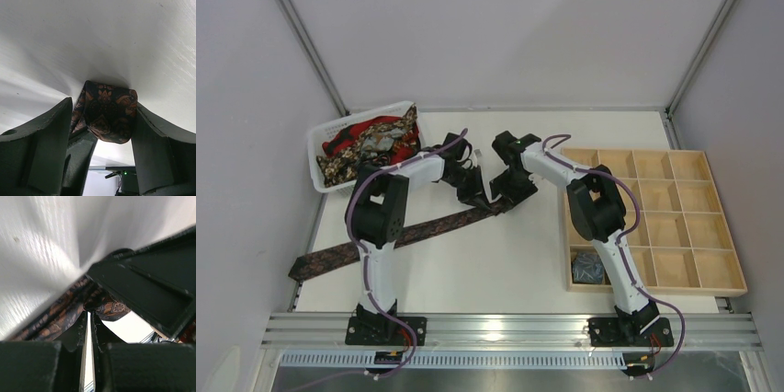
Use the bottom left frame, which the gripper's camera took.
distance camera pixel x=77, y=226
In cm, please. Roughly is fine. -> Roughly 11 cm
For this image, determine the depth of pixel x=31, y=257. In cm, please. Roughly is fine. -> Roughly 10 cm
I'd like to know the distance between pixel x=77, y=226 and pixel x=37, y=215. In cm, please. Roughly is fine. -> Roughly 3 cm
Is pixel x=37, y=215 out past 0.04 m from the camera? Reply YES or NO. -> YES
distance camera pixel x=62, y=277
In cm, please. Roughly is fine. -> Roughly 13 cm
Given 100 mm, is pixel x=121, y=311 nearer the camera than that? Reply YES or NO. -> NO
